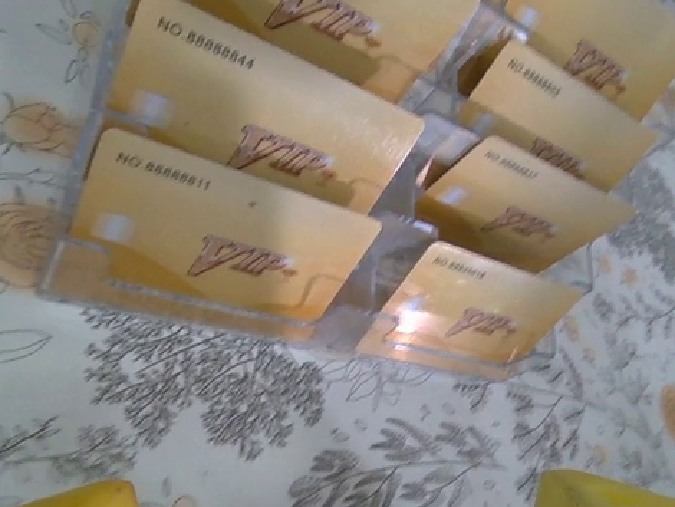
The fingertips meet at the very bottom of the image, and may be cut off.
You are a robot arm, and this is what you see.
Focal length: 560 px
With the gripper as reference, the floral-print table cover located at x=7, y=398 sits to the left.
Along the tool axis, the floral-print table cover sits beyond the tool tip by 5.2 cm.
